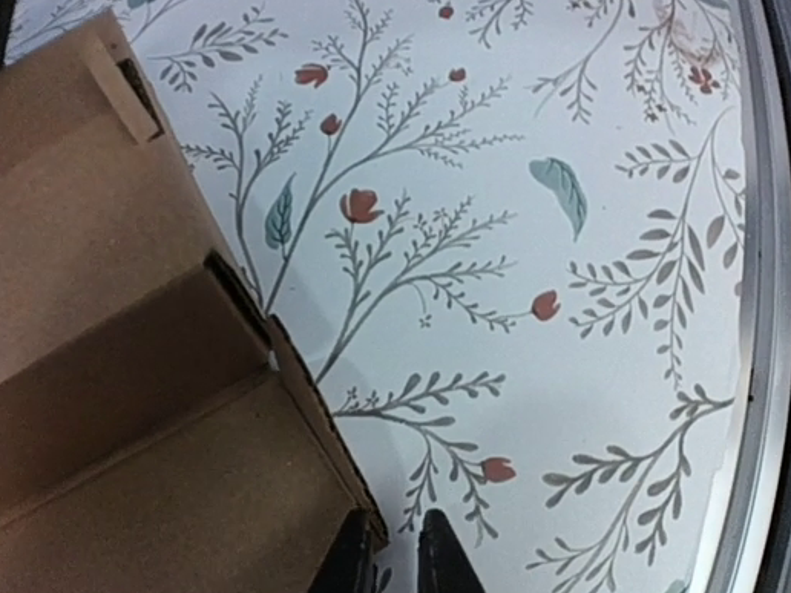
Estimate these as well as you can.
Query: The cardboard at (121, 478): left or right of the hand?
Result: left
